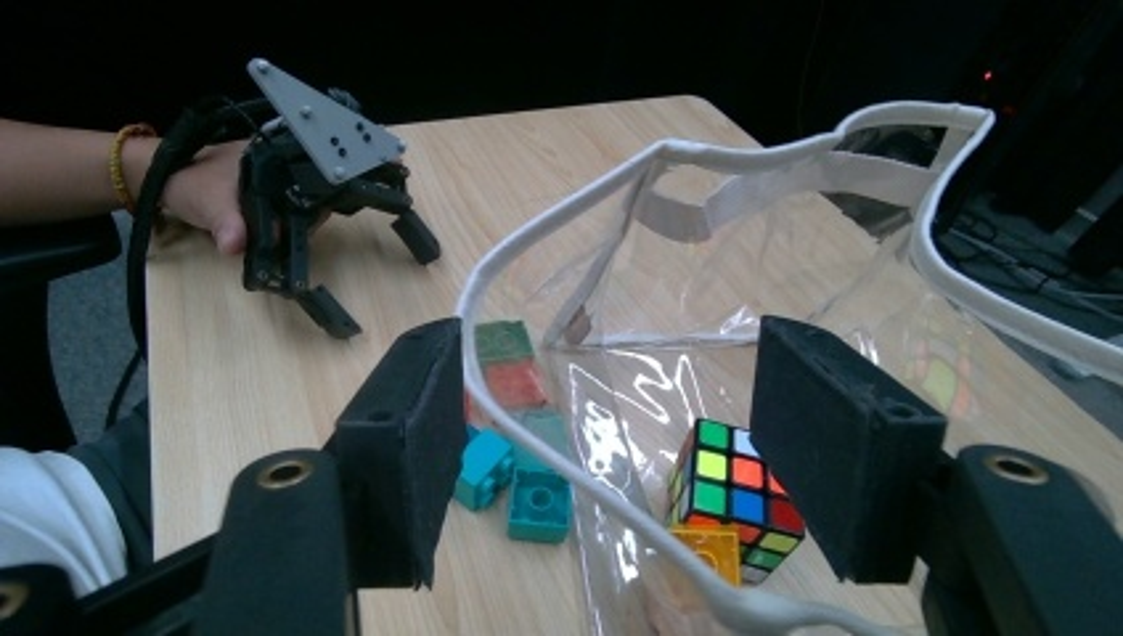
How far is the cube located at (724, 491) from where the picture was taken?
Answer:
28.0 centimetres.
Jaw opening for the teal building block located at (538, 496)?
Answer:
3.2 centimetres.
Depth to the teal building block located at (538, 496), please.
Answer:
30.7 centimetres.
